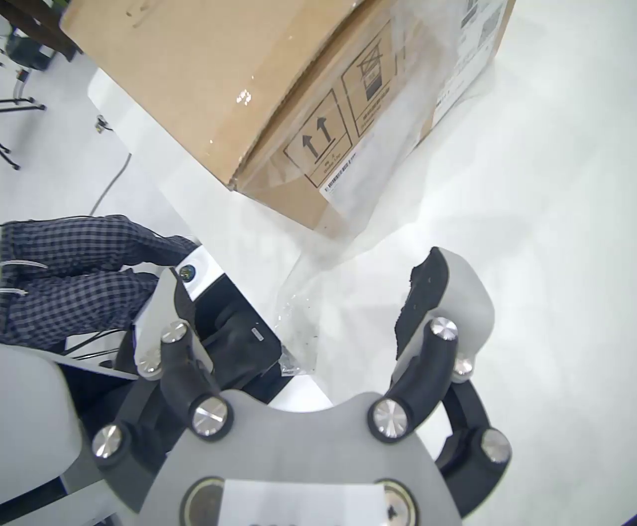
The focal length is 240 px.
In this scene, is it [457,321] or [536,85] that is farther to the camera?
[536,85]

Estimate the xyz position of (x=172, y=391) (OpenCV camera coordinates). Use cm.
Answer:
(-3.7, 3.9, 6.6)

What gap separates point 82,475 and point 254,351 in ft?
1.383

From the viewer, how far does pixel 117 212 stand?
4.183 ft

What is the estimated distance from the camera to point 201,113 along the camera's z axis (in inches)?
4.38

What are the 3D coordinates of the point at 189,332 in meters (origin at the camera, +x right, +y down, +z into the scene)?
(-0.040, 0.027, 0.082)

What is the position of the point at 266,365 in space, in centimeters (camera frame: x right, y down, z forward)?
(-10.1, 29.1, 62.5)

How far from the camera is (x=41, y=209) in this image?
5.203 feet

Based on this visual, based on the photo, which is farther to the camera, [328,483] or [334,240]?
[334,240]

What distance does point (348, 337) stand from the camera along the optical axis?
0.239 metres

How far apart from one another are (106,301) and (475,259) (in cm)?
79.5

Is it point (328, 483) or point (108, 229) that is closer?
point (328, 483)

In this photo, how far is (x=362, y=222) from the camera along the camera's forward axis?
0.796ft

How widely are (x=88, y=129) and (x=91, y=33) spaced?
1.977 metres

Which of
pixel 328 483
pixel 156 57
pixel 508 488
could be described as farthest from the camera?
pixel 508 488

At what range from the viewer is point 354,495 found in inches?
1.78

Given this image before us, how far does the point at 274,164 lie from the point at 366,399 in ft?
0.328

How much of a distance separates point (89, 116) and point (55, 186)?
1.761 ft

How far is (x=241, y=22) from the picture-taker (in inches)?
4.17

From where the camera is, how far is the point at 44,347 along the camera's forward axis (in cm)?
60.0

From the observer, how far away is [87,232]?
25.30 inches

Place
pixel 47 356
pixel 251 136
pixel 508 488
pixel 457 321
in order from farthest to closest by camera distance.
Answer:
pixel 47 356 → pixel 508 488 → pixel 251 136 → pixel 457 321

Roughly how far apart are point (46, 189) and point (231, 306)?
6.438 ft
